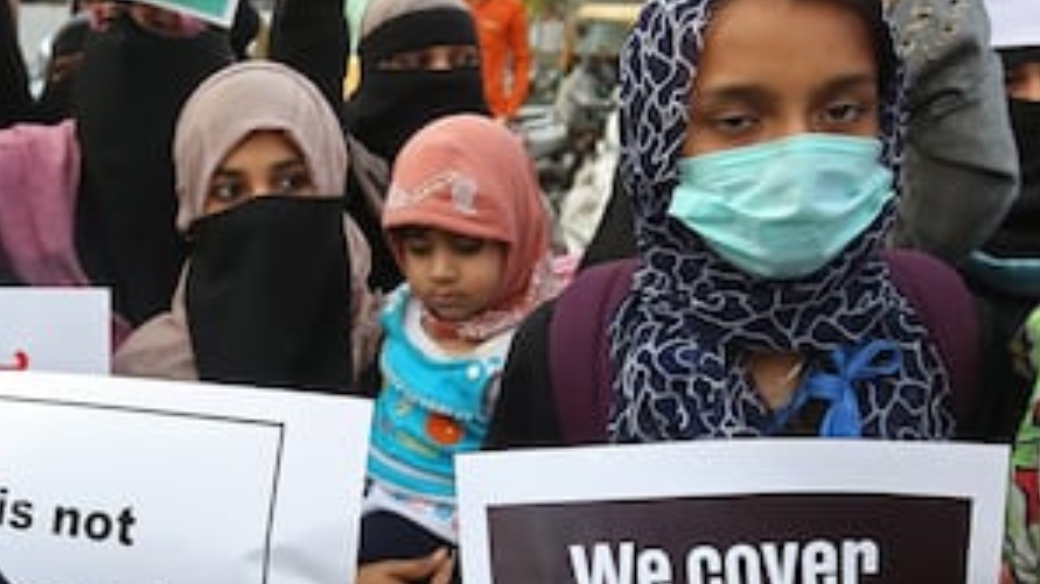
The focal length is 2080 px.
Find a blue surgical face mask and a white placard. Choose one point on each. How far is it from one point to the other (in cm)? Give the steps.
Blue surgical face mask: pixel (782, 201), depth ≈ 121.0 cm
White placard: pixel (173, 578), depth ≈ 112.8 cm
Difference across the image ≈ 40.6 cm
Depth difference = 121.0 - 112.8 = 8.2 cm
Total distance = √(difference across the image² + depth difference²) = √(40.6² + 8.2²) = 41.4 cm
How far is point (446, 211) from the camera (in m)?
1.825
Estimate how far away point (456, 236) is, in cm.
184.3
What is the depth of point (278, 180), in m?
1.881
